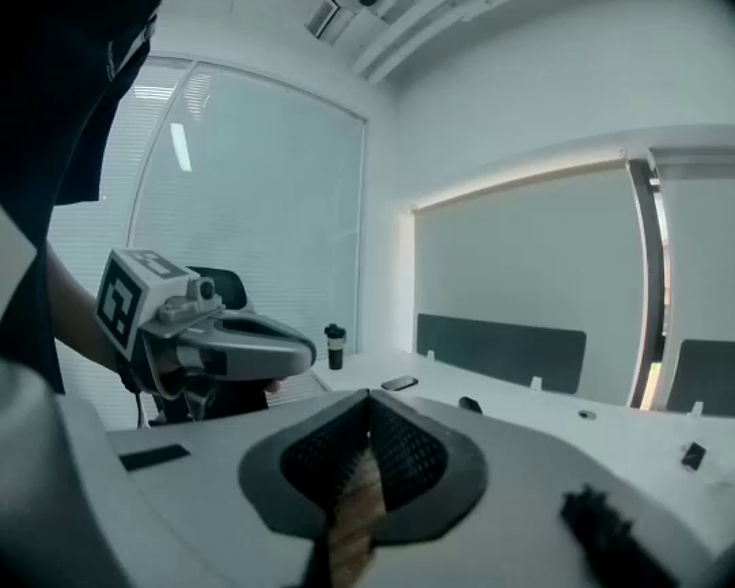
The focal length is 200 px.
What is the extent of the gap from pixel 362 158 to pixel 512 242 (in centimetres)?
109.0

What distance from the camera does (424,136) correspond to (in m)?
1.166

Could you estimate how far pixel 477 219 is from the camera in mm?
1037

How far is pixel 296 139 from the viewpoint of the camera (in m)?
0.994

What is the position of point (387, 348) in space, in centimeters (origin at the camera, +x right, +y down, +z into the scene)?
(13.6, 36.5, 134.9)

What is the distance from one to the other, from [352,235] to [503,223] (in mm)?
863

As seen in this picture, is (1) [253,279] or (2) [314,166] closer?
(1) [253,279]

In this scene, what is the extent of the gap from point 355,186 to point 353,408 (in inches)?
53.81

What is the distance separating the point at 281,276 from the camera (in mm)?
1009

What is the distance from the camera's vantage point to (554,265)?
28.39 inches

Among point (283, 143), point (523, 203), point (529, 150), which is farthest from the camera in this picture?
point (283, 143)

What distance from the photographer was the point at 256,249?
927 millimetres

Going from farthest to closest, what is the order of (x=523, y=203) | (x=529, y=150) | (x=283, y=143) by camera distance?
(x=283, y=143) > (x=523, y=203) > (x=529, y=150)

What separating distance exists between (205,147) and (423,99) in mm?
1486

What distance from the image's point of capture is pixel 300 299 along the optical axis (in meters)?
1.072

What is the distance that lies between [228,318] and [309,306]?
0.939 metres

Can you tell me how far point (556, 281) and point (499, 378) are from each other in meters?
0.502

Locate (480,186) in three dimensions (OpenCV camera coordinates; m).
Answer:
(0.652, -0.621, 1.013)

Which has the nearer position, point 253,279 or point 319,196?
point 253,279

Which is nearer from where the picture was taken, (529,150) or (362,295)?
(529,150)

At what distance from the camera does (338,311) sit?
1.203 metres

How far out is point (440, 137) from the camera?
1058mm

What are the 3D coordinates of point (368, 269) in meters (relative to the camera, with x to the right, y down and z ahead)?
(0.009, -0.156, 1.297)
